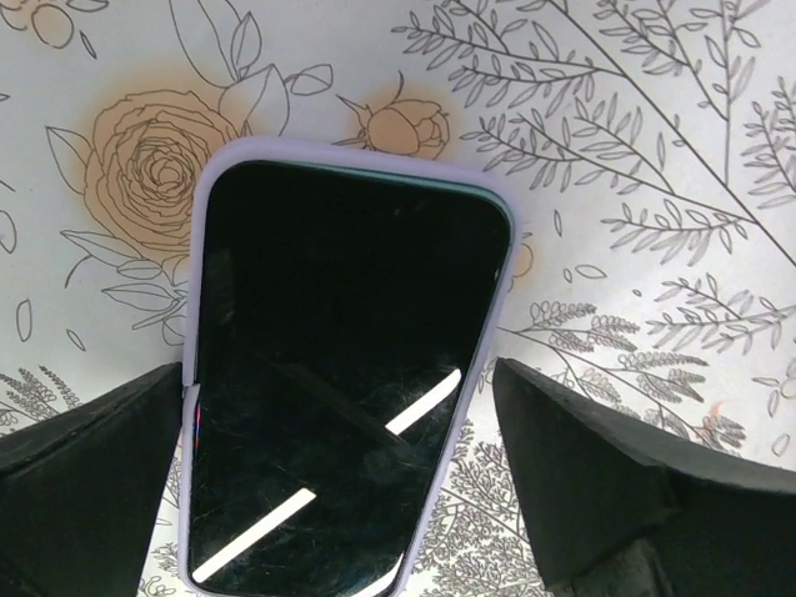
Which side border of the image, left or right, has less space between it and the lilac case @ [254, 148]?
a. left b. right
a. left
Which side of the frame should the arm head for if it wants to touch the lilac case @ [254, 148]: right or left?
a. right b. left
b. left
